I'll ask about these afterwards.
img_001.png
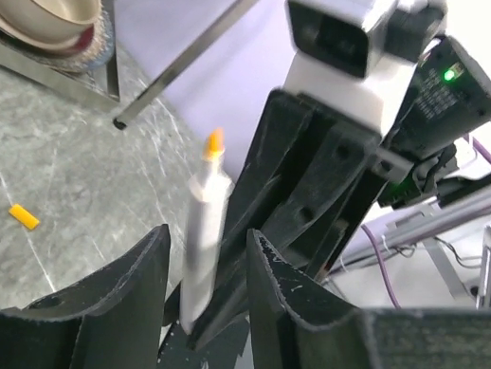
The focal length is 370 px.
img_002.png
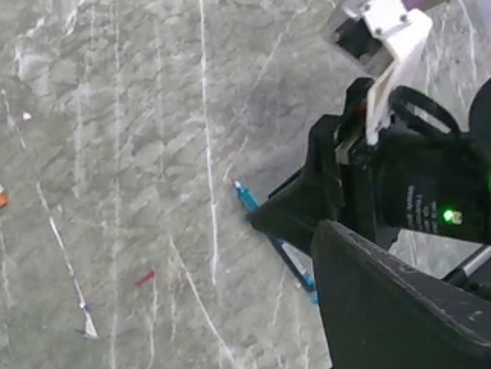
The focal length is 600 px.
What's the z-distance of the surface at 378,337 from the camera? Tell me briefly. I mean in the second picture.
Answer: The depth of the surface at 378,337 is 4.3 inches.
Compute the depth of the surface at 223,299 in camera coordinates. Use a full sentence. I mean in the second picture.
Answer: The distance between the lens and the surface at 223,299 is 17.0 inches.
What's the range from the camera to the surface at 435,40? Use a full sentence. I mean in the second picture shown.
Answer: The surface at 435,40 appears at a camera distance of 26.5 inches.
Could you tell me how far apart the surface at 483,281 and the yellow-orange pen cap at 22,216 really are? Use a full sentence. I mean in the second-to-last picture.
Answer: The surface at 483,281 and the yellow-orange pen cap at 22,216 sit about 27.0 inches from each other.
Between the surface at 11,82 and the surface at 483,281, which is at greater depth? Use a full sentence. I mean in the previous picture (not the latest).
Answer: From the camera's viewpoint, the farther of the surface at 11,82 and the surface at 483,281 is the surface at 483,281.
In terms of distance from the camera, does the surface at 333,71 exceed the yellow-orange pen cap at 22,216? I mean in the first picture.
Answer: No
